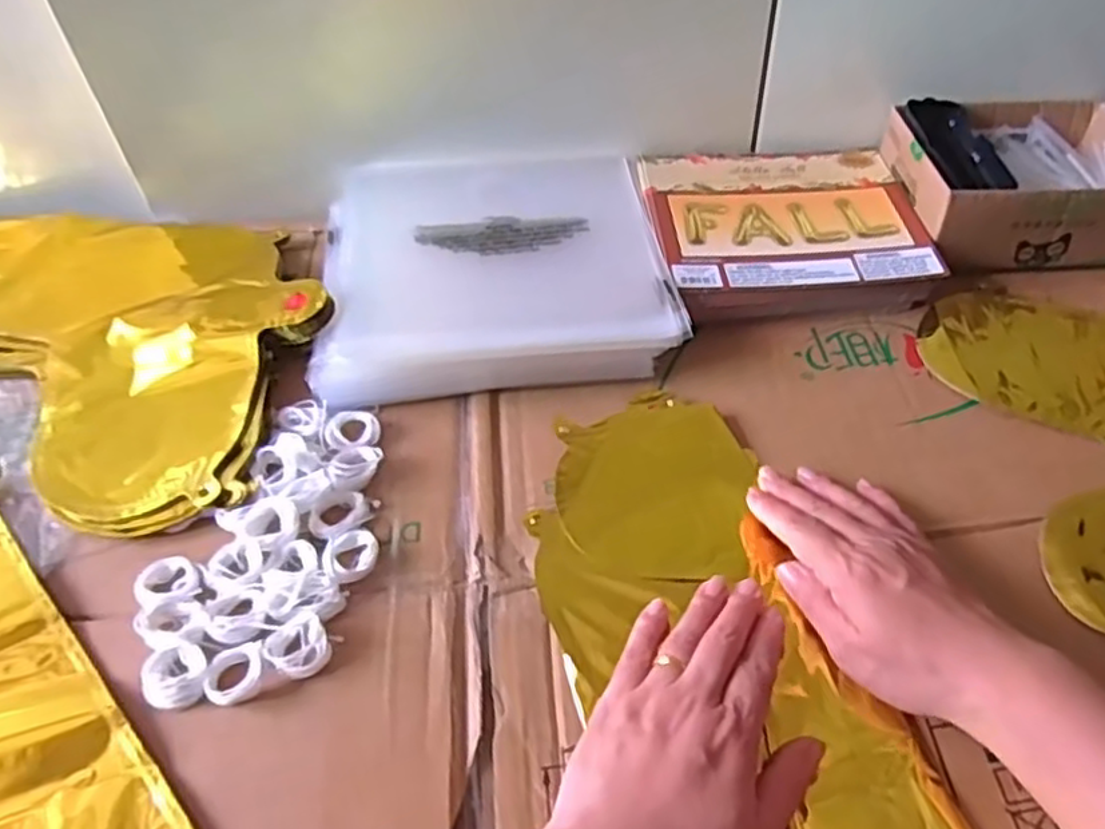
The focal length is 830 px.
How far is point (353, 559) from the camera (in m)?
0.423
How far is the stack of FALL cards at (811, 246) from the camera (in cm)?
62.0
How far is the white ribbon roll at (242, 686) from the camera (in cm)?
38.0
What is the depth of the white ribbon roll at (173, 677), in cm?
37.9
